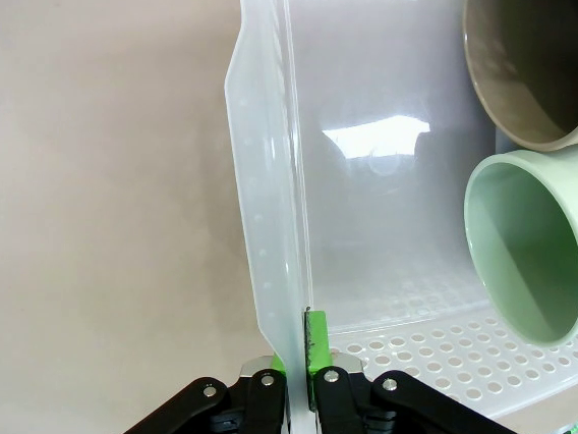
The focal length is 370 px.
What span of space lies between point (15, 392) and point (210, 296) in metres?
0.185

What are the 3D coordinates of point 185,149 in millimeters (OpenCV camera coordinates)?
(-50, -33, 172)

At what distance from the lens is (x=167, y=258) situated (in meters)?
0.188

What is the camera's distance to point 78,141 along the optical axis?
0.532 feet

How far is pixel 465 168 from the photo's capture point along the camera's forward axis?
0.189 metres

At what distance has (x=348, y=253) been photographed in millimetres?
200

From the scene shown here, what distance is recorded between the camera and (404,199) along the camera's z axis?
0.195 m

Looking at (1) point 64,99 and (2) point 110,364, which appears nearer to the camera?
(1) point 64,99

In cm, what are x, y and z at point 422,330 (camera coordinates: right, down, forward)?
(8.0, 6.7, 20.3)

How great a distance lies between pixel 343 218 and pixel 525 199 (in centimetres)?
9.8

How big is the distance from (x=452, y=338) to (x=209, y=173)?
0.163 m

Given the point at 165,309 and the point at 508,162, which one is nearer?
the point at 508,162

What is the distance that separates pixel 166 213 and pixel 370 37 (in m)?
0.134

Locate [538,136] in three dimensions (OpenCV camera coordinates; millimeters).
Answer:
(113, -37, 138)

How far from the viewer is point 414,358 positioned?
18.3 centimetres

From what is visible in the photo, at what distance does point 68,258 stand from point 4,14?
5.63 inches

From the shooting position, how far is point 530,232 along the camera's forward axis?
164 millimetres

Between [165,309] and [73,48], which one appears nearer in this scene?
[73,48]

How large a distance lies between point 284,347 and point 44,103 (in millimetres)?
164

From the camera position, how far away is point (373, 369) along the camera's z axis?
17.9 centimetres

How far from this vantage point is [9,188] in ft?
0.531
